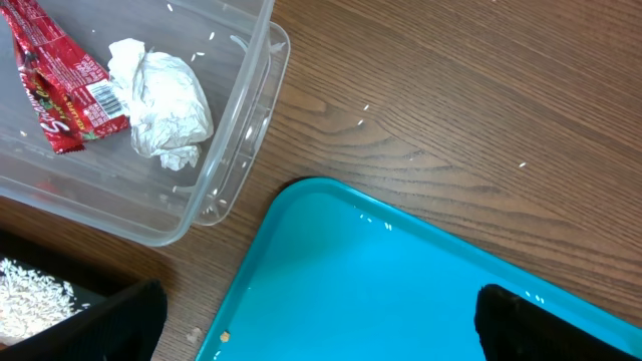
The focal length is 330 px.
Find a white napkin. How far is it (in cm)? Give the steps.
Position in the image: (166, 100)
Endpoints: (140, 41), (184, 166)
Span in pixels = sqrt((184 - 140)**2 + (166 - 41)**2) = 133 px
Real span ~ 10.3 cm
Distance from the camera = focal length * real span / span in pixels = 330 * 10.3 / 133 = 25.6 cm
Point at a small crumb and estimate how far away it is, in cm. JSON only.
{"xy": [226, 337], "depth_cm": 30.3}
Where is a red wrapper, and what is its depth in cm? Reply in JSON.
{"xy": [55, 84], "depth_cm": 23.3}
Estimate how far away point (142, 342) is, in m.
0.085
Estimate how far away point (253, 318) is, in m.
0.304
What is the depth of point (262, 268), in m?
0.303
